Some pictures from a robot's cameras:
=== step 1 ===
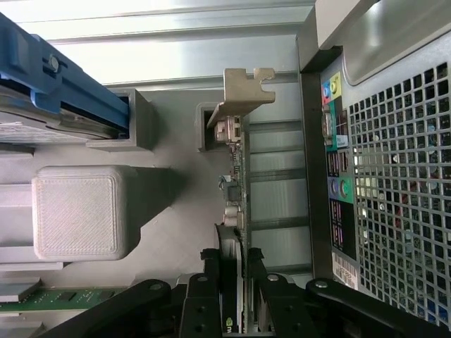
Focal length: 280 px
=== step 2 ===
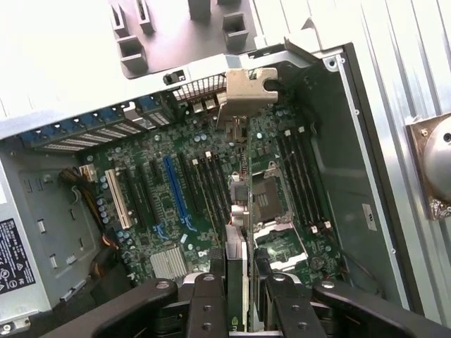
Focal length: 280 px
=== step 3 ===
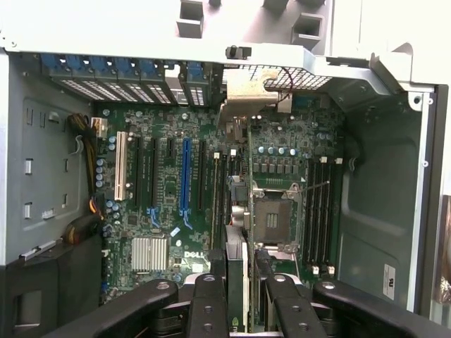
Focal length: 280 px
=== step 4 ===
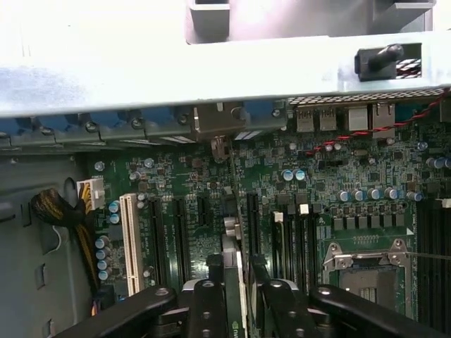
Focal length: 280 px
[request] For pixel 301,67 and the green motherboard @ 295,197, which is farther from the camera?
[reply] The green motherboard @ 295,197
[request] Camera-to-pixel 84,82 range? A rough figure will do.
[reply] 3 inches
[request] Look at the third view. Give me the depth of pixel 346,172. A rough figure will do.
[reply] 14 inches
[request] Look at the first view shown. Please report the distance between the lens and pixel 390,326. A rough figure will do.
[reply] 3 inches
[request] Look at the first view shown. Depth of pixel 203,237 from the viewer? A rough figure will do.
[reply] 9 inches
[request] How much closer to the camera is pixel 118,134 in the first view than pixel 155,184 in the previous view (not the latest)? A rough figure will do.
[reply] 7 inches
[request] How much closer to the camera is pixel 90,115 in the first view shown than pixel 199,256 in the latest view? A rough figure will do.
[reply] 4 inches
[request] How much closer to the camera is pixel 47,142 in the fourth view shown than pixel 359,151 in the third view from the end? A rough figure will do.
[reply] 6 inches
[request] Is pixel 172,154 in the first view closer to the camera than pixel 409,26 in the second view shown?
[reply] Yes
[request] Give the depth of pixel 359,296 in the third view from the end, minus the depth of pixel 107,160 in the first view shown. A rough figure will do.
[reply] -5 inches
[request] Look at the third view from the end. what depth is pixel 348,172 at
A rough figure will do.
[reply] 13 inches
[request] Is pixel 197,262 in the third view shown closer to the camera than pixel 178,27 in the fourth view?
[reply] No
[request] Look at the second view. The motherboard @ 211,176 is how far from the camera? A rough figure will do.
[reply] 16 inches
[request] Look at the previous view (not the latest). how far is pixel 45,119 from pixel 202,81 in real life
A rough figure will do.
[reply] 6 inches
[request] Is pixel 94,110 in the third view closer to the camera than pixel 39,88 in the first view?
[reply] No
